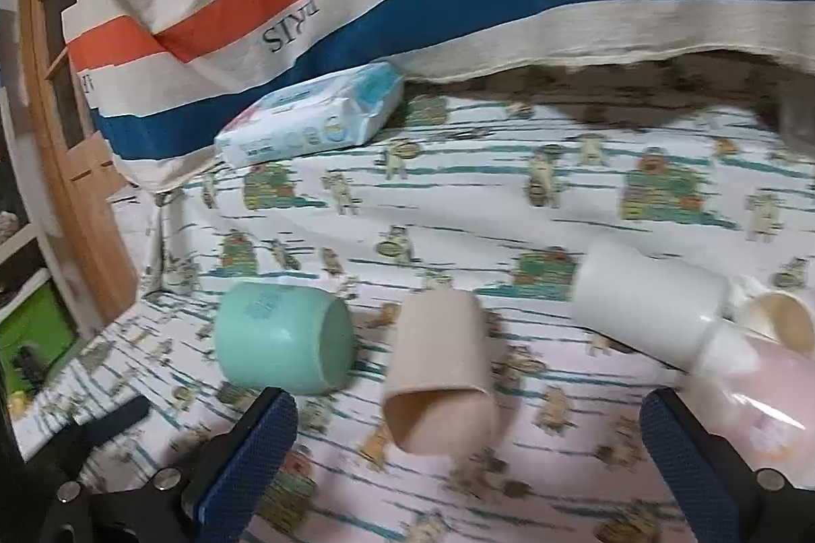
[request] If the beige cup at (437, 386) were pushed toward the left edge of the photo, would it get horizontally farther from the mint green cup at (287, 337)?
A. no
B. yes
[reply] A
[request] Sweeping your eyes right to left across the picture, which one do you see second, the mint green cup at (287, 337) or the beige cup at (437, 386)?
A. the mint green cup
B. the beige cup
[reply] A
